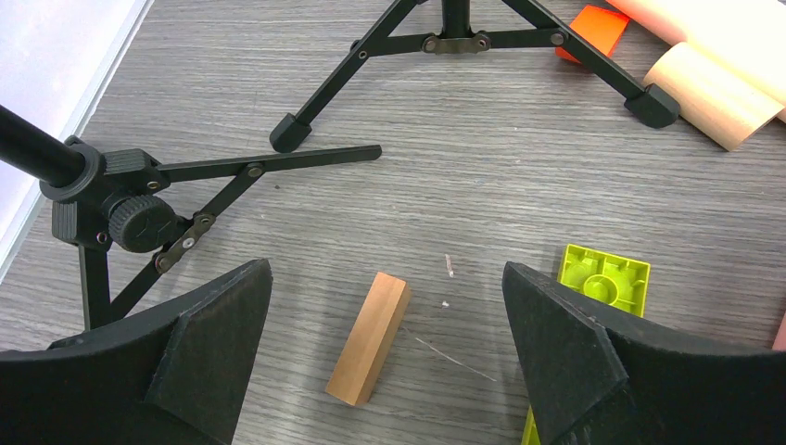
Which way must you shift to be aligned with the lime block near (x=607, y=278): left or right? Right.
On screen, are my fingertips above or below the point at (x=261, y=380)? Above.
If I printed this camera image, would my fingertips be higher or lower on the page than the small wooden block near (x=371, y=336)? Higher.
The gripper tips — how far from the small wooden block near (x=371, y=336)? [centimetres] About 2.6cm.
